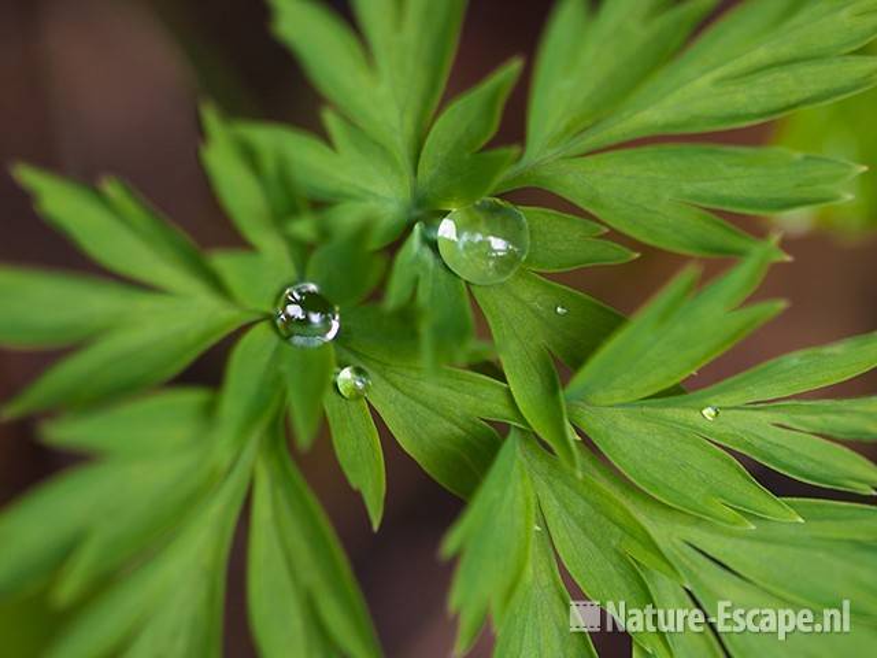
I'm curious how wide the leaf at (691,188) is. Answer in mm. -> 6 mm
What would a ruler say the leaf at (691,188) is, lengthwise? Answer in mm. -> 19 mm
Let me know the depth of the leaf at (691,188). Answer in mm. -> 74 mm
How far is it from the leaf at (691,188) over to the round water bead at (484,241)? Answer in mm. -> 12 mm
